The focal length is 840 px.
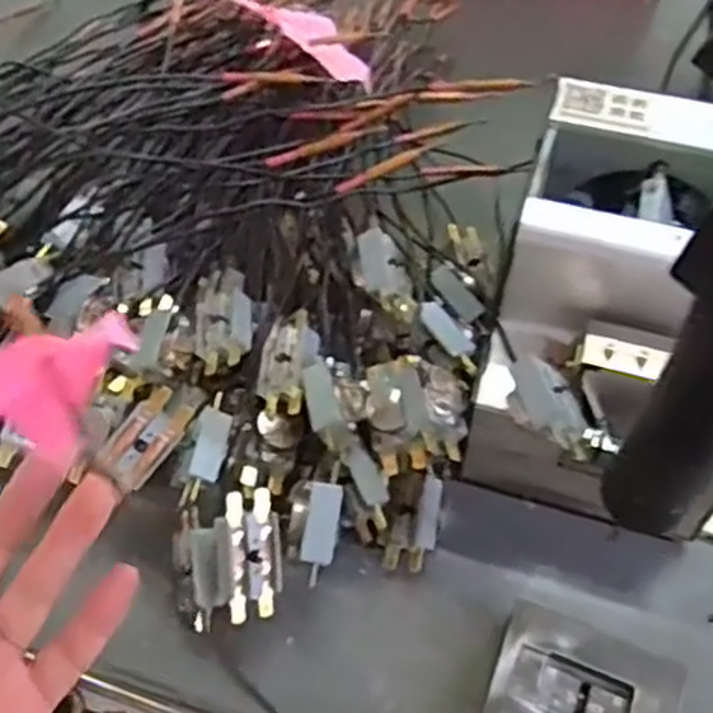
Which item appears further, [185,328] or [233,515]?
[185,328]

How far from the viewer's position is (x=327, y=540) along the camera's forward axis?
404mm

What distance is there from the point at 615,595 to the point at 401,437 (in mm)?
146

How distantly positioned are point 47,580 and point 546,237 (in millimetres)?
258

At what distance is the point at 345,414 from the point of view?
0.41 m

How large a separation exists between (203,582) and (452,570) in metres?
0.13

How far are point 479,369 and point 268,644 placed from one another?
171 mm

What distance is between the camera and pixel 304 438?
0.44 meters

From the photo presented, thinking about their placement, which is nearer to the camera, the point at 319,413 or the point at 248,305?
the point at 319,413

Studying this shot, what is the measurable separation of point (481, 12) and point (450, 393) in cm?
48.6

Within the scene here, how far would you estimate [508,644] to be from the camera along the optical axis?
0.40 meters

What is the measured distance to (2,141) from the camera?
18.95 inches

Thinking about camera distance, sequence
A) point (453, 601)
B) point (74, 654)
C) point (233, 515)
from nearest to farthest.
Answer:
point (74, 654) → point (233, 515) → point (453, 601)

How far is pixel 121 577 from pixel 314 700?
0.15m

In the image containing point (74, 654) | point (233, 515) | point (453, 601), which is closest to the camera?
point (74, 654)

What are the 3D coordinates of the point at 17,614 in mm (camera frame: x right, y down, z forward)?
(-122, 93, 302)

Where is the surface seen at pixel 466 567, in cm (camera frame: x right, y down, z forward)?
(5.7, 11.1, 45.1)

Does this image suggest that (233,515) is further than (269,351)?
No

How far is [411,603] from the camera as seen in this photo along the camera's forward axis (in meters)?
0.44

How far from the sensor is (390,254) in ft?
1.50

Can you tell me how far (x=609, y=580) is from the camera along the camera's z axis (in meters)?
0.46

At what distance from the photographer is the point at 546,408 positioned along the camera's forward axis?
0.38 m

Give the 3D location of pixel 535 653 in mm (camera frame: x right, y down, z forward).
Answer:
(83, 137, 400)
